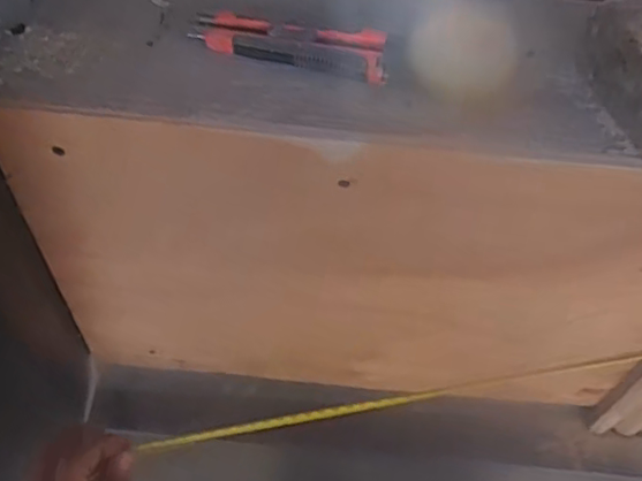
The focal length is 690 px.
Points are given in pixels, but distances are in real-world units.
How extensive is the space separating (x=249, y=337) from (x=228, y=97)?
27.8cm

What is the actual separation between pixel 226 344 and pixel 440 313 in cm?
21.0

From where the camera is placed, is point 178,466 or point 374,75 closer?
point 374,75

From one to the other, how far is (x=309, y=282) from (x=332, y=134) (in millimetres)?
158

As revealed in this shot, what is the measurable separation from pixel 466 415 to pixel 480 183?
39.0 centimetres

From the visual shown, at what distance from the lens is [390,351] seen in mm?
651

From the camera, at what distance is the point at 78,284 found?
0.60 m

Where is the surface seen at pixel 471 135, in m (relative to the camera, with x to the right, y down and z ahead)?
(0.097, -0.068, 0.444)

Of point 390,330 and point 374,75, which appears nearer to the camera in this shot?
point 374,75

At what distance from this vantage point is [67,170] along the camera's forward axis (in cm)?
46.7

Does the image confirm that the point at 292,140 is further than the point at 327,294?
No

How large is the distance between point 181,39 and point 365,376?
0.39 meters

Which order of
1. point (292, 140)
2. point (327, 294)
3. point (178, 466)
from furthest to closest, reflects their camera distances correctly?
point (178, 466) > point (327, 294) > point (292, 140)

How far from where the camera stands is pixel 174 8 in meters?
0.50

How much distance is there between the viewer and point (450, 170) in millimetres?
458

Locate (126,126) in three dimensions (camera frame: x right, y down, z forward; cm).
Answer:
(-12.0, -7.1, 42.9)

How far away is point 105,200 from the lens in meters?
0.49

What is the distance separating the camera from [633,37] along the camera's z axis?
426mm

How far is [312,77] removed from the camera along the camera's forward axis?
1.470 feet

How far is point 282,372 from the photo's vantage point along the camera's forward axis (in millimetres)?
689

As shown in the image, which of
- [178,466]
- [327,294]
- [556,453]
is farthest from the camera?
[178,466]

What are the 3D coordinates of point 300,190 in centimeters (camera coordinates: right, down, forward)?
(-1.4, -3.3, 46.1)

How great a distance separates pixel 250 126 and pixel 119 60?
0.10 meters
